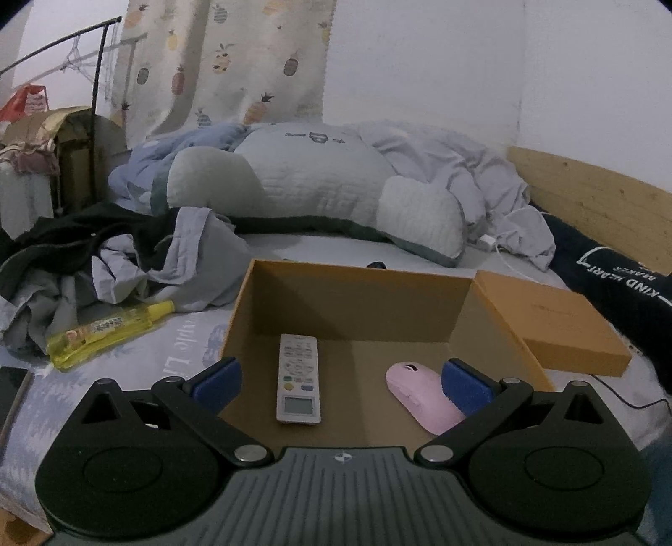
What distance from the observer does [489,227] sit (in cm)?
97.4

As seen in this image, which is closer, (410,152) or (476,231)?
(476,231)

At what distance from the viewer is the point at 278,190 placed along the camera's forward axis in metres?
0.694

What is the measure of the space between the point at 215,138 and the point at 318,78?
2.353 ft

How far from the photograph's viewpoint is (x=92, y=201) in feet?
3.522

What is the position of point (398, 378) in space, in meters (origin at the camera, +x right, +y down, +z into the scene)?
(0.061, 0.104, 0.352)

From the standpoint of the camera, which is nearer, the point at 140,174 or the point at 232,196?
the point at 232,196

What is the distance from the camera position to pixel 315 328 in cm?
41.3

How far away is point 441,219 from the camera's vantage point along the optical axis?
27.68 inches

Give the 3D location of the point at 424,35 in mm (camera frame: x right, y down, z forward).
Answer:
(384, -1231, 1123)

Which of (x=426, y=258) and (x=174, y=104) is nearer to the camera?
(x=426, y=258)

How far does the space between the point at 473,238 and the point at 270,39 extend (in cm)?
121.8

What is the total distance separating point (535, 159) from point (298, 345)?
4.850 feet

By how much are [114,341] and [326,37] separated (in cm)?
145.5

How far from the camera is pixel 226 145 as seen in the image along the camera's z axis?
760mm

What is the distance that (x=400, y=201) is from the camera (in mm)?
737

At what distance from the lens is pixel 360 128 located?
46.47 inches
